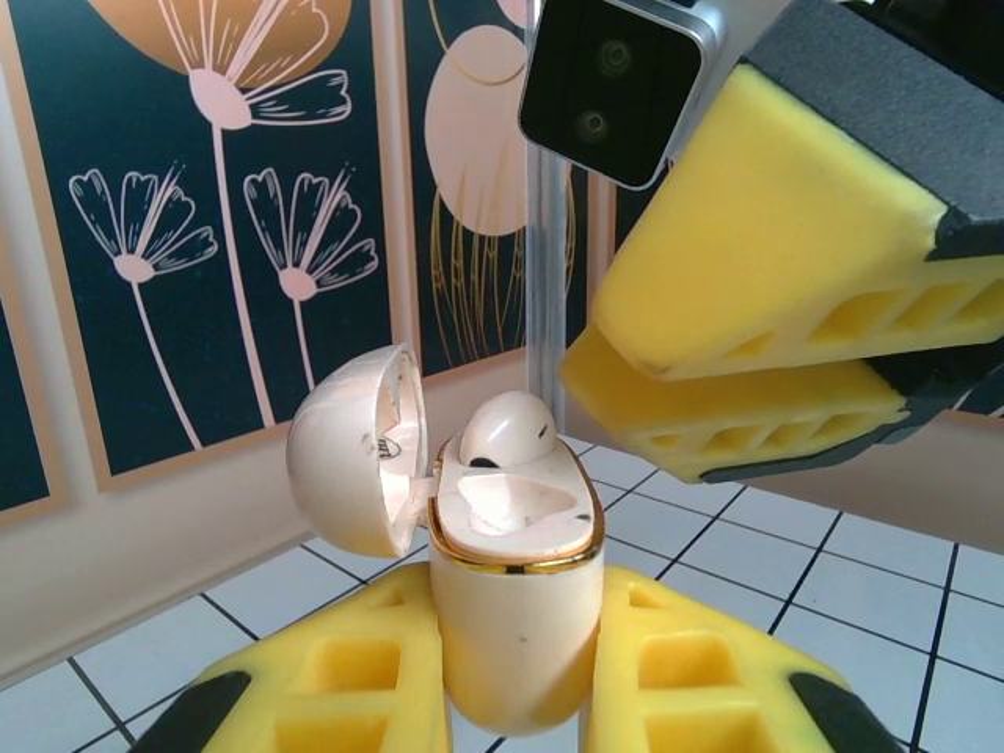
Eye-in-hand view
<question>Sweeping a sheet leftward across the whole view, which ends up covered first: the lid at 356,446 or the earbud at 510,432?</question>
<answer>The earbud</answer>
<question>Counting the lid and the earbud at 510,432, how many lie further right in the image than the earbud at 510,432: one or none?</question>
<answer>None</answer>
